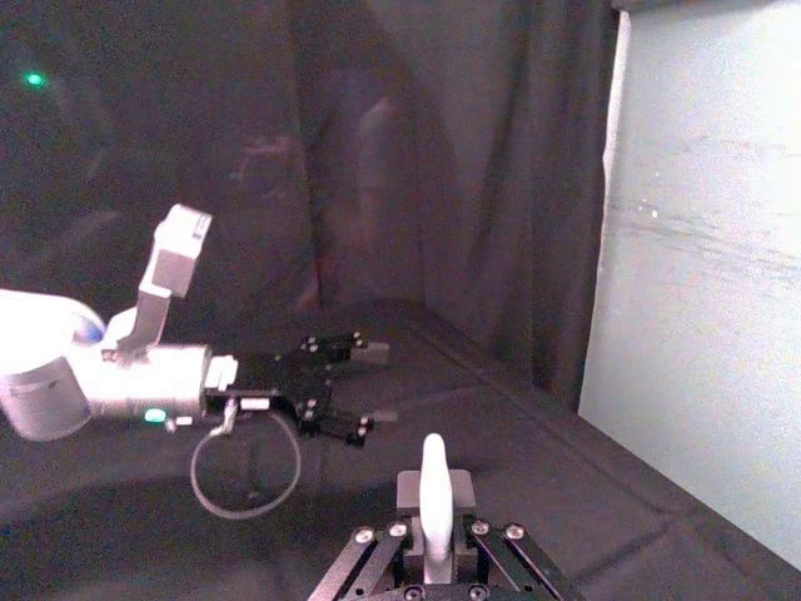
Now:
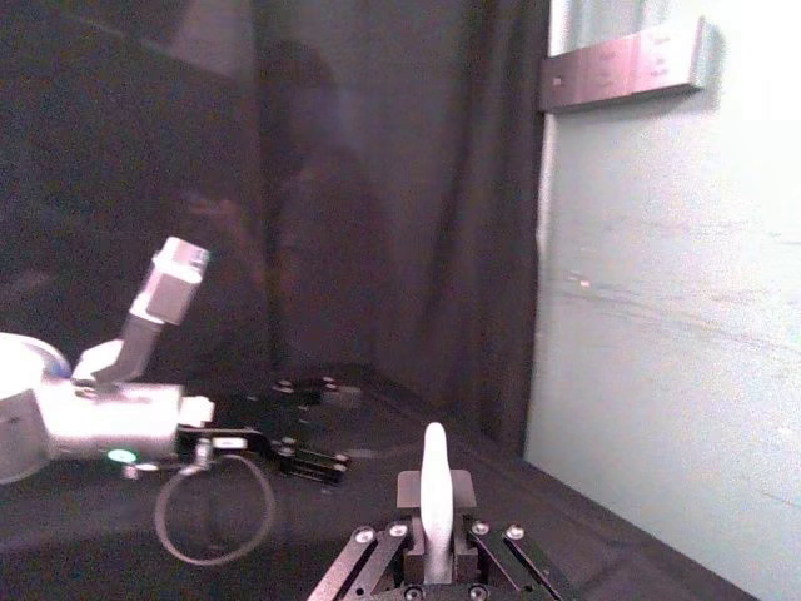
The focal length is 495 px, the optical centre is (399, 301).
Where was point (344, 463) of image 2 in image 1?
[368, 427]
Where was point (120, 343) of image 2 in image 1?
[135, 314]
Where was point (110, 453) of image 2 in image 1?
[146, 412]
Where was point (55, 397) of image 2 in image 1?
[86, 363]
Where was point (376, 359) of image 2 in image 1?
[425, 294]
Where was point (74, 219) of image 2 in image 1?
[117, 163]
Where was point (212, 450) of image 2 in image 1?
[237, 411]
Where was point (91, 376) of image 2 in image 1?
[116, 344]
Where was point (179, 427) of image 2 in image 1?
[204, 390]
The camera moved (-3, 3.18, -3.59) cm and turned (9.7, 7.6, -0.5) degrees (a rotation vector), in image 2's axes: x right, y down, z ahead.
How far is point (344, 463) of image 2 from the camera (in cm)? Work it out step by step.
Match in image 1: (368, 427)
Lens distortion: small
With the camera's turn undone = (368, 427) rotated by (-9.7, -7.6, 0.5) degrees = (295, 524)
Disparity in y = 524 - 463 = 61 px
Pixels from centre = 524 - 301 = 223 px
Depth = (focal length * move down - pixels from centre * move ahead) / disparity = (495 * 3.18 - 223 * (-3.59)) / 61 = (1574.1 - (-800.57)) / 61 = 2374.67 / 61 = 38.9 cm
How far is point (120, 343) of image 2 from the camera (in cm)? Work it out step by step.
Match in image 1: (135, 314)
Lens distortion: small
With the camera's turn undone = (135, 314) rotated by (-9.7, -7.6, 0.5) degrees = (37, 401)
Disparity in x = 37 - 120 = -83 px
Pixels from centre = 37 - 399 = -362 px
Depth = (focal length * move right - pixels from centre * move ahead) / disparity = (495 * (-3) - (-362) * (-3.59)) / (-83) = (-1485 - 1299.58) / (-83) = -2784.58 / (-83) = 33.5 cm
